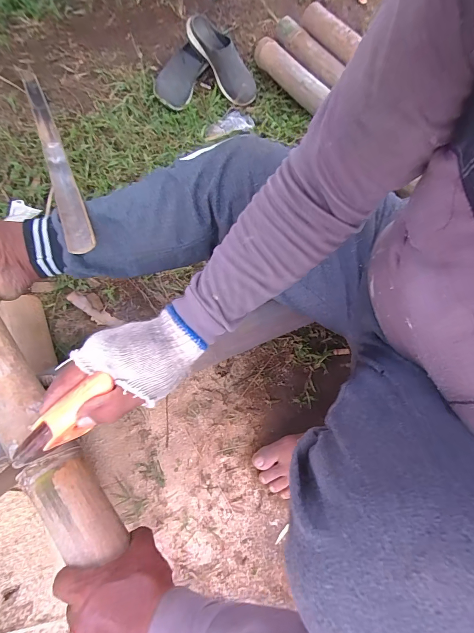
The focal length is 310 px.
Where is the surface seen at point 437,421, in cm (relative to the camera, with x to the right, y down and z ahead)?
(13.6, 7.1, 21.2)

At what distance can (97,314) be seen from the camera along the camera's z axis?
62.4 centimetres

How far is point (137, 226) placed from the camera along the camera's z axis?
453 mm

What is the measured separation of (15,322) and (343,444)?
559 mm

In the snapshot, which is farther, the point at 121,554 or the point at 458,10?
the point at 121,554

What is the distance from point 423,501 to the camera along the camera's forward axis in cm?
15.7

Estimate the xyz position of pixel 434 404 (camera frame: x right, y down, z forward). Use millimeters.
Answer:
(144, 65, 228)

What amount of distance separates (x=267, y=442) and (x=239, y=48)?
4.044 feet

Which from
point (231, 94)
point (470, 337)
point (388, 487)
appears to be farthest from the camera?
point (231, 94)

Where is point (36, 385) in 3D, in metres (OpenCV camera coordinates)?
(-0.260, 0.091, 0.400)

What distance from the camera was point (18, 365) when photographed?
39.8cm

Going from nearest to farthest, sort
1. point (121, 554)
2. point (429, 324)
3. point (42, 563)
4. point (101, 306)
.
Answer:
1. point (429, 324)
2. point (121, 554)
3. point (42, 563)
4. point (101, 306)

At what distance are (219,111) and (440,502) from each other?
42.54 inches

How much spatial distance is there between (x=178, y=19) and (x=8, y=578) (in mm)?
1492

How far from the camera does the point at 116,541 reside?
33.0cm

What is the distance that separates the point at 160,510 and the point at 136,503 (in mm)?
40

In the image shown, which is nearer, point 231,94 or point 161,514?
point 161,514

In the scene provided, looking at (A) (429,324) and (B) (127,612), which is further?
(B) (127,612)

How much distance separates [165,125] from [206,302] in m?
0.846

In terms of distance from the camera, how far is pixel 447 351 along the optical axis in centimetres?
21.4

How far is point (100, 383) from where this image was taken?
0.898ft

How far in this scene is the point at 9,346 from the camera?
41.1 centimetres

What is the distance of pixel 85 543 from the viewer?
0.321 meters
